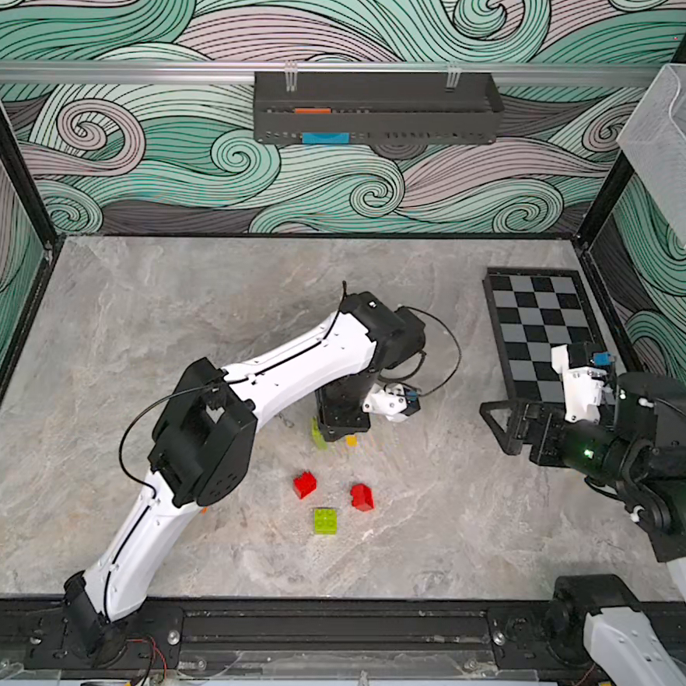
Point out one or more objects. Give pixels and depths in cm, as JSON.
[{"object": "red brick", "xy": [362, 498], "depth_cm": 84.2}, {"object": "checkerboard mat", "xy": [534, 312], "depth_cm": 106.0}]
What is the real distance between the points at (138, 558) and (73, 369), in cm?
50.4
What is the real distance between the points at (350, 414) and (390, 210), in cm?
58.2
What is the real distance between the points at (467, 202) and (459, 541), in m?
0.686
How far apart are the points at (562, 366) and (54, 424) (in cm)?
78.7
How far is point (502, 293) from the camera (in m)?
1.084
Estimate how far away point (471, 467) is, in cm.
90.5
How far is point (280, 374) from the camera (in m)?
0.578
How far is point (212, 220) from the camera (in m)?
1.237
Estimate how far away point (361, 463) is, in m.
0.915
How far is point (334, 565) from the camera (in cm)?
81.3
